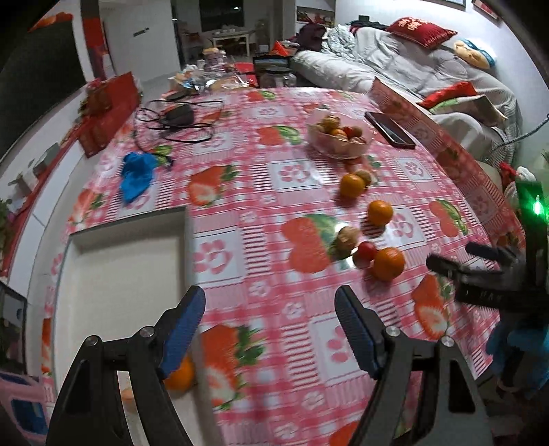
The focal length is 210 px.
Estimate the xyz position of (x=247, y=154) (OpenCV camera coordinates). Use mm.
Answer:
(-37, -134, 336)

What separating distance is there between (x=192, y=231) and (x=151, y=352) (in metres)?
0.20

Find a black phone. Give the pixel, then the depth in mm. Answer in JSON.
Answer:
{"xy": [389, 129], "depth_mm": 397}

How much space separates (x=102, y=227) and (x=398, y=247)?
15.36 inches

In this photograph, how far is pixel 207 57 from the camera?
0.78 metres

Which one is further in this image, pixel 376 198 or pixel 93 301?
pixel 376 198

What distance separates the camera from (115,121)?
1526 millimetres

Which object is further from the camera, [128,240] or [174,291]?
[128,240]

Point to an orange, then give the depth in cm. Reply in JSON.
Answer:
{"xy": [180, 375], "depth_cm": 13.2}

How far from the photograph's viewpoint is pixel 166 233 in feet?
0.81

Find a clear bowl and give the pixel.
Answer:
[339,137]

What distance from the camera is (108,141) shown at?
1.46 metres

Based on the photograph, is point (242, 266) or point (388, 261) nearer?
point (388, 261)

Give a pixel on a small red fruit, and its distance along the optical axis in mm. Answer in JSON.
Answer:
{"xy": [365, 250], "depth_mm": 214}

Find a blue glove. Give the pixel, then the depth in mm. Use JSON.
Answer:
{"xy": [137, 175], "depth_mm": 307}

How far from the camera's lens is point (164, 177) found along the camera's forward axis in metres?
0.32

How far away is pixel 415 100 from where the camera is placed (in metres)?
0.85

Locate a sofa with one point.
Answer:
[428, 69]

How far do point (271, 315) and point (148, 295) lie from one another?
137 millimetres

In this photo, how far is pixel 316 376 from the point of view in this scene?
159 millimetres

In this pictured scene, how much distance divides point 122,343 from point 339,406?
7.32 inches

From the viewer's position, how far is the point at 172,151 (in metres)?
0.36

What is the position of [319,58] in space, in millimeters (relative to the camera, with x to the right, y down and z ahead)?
(509, -1770, 1527)
